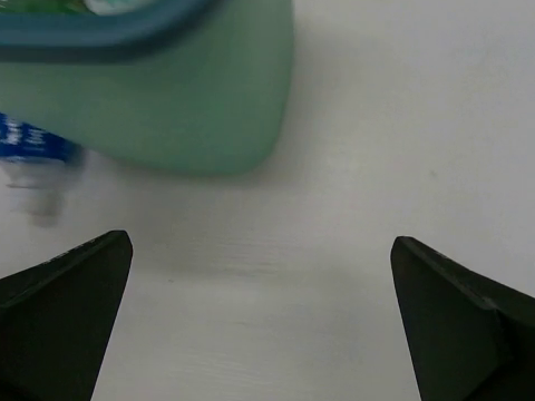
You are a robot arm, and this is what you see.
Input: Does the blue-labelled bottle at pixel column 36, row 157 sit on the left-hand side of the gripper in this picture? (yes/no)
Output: Yes
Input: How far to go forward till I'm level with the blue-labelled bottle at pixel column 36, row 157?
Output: Around 0.186m forward.
